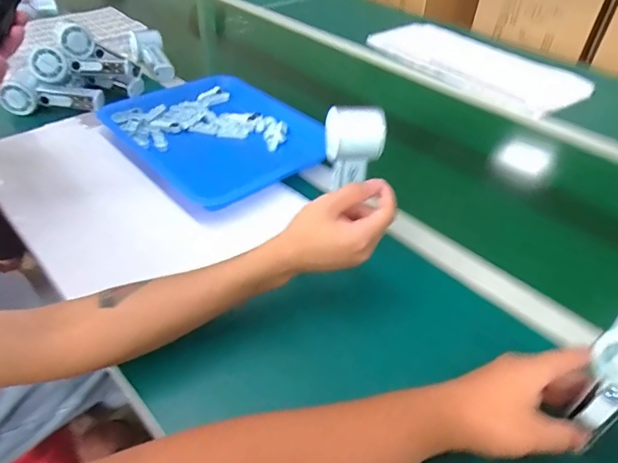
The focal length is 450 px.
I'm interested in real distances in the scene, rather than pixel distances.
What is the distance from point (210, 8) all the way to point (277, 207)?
4.509ft

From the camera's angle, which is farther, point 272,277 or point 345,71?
point 345,71

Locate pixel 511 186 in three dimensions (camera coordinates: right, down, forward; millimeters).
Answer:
(428, -96, 959)

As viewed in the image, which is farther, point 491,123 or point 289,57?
point 289,57

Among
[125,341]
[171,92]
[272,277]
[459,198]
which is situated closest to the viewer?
[125,341]

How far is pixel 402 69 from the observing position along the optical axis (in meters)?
1.009

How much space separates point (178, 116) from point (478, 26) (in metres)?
1.493

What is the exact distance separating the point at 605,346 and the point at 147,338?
1.177 ft

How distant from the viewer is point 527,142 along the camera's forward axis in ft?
3.044

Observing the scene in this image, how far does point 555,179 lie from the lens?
0.933 metres

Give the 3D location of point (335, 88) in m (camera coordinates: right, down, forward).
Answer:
(0.065, -0.350, 1.112)

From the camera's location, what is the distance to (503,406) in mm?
347

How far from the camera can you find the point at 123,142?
767 millimetres

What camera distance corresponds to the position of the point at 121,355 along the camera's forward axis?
1.292 feet

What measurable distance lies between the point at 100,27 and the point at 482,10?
141.7 cm

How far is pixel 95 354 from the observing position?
376 mm

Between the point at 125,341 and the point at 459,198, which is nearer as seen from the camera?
the point at 125,341

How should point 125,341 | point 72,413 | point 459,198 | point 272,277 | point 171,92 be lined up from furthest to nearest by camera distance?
point 459,198, point 171,92, point 72,413, point 272,277, point 125,341

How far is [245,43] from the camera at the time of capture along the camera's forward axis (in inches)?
46.39

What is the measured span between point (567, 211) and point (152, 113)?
2.753 ft

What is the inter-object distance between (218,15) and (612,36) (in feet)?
4.604

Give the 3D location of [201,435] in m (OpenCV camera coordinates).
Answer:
(-0.072, 0.137, 0.304)

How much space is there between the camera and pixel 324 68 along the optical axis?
1.093 m
